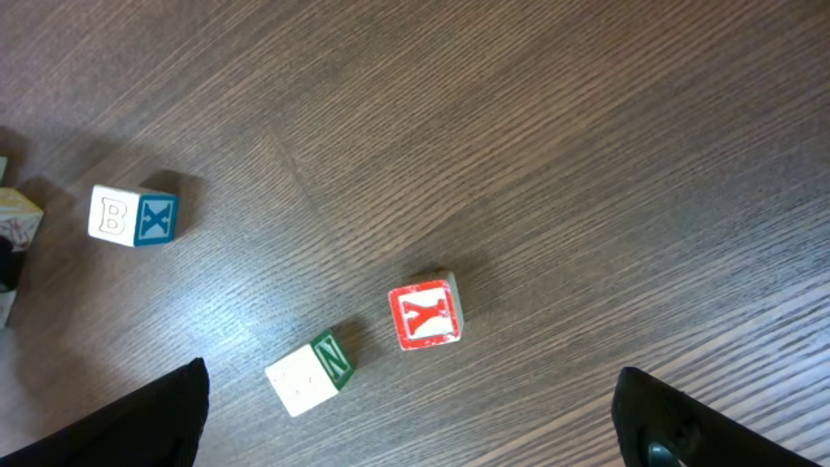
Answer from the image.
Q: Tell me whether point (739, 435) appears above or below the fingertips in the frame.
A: Point (739, 435) appears below the fingertips in the frame.
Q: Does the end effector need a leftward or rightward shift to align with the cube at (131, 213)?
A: For the cube at (131, 213), it's left.
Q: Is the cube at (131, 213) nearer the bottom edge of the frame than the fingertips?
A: No.
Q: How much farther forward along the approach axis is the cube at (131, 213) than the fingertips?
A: Approx. 0.137 meters.
